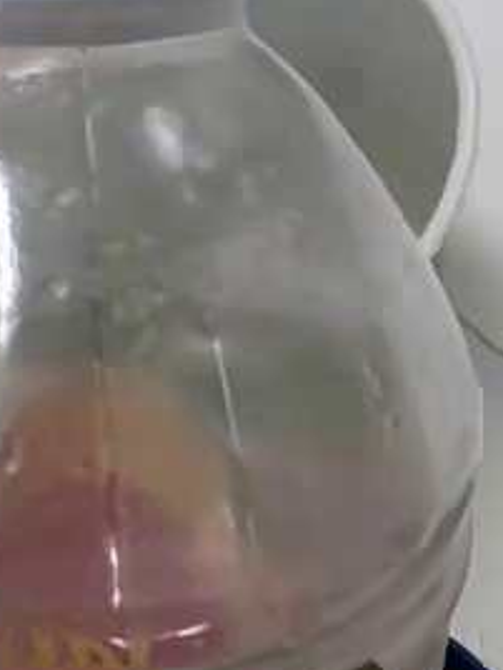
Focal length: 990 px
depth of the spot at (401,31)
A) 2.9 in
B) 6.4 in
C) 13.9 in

C

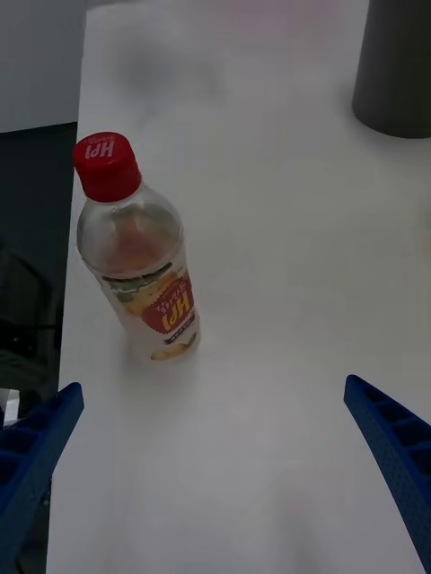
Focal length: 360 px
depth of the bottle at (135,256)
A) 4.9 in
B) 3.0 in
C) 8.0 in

C

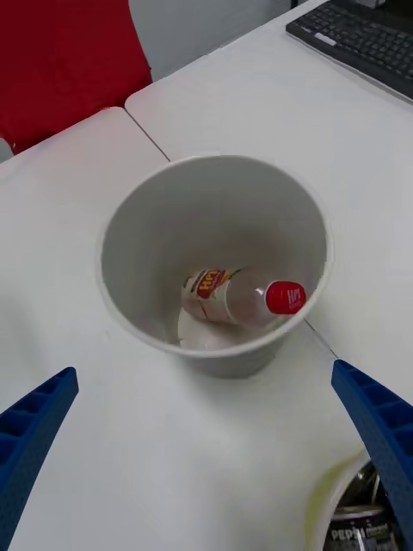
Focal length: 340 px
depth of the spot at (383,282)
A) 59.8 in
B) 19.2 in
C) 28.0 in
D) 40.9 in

B

